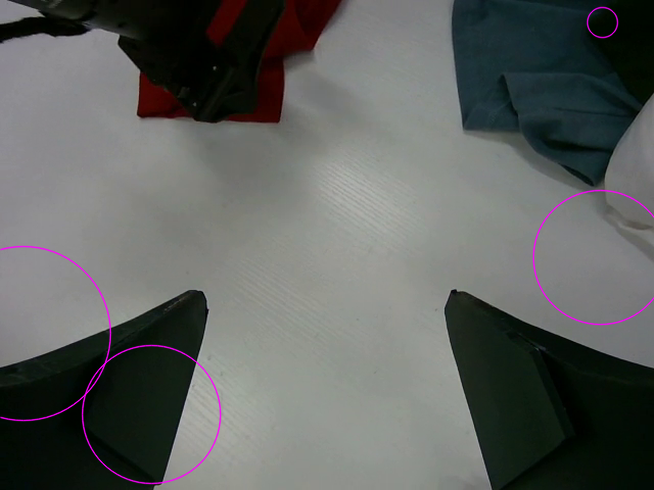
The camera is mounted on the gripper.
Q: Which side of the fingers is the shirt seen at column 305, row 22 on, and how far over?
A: Left 2.0 centimetres
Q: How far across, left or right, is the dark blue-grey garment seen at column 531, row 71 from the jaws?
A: Right 17.5 centimetres
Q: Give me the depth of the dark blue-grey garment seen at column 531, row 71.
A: Approx. 33.8 centimetres
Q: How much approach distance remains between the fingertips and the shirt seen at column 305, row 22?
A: Approx. 33.2 centimetres
